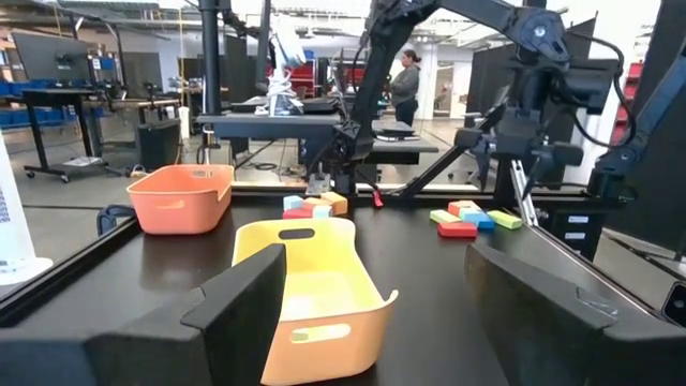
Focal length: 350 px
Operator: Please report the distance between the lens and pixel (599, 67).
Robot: Its depth is about 479 millimeters.
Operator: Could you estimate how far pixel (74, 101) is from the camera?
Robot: The depth is 3500 millimeters.
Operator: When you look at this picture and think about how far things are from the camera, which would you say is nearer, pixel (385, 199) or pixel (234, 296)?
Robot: Closer: pixel (234, 296)
